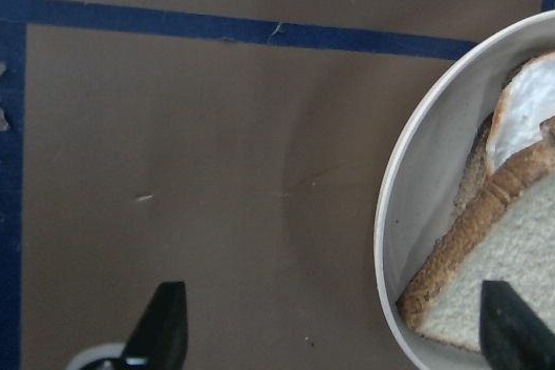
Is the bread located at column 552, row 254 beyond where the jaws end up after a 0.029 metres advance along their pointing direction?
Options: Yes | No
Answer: Yes
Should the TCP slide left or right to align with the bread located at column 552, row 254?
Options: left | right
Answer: right
